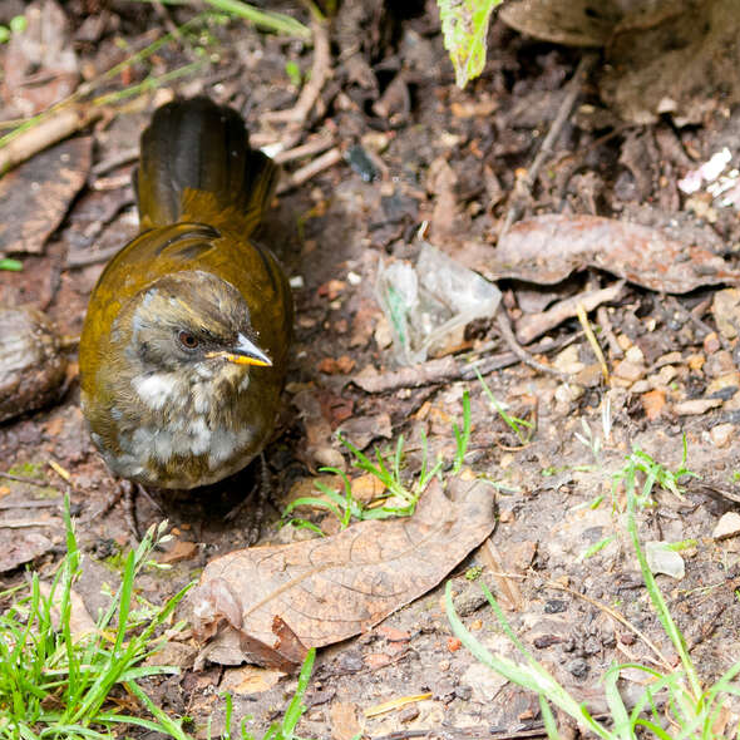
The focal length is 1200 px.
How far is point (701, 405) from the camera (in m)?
4.266
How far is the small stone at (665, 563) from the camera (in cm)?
362.7
